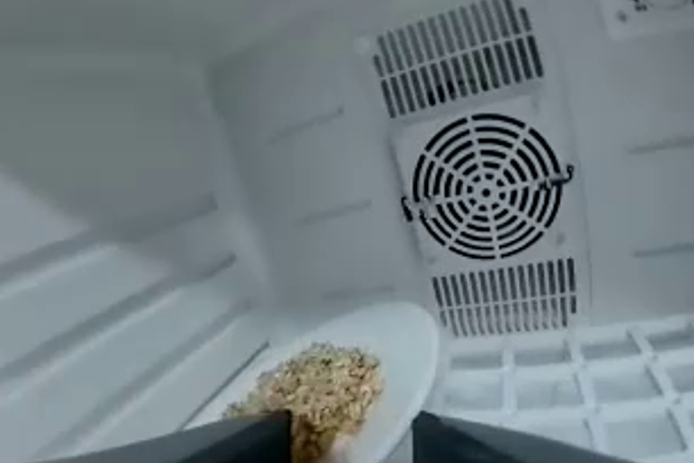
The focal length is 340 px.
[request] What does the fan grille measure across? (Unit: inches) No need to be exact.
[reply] Somewhere near 3 in.
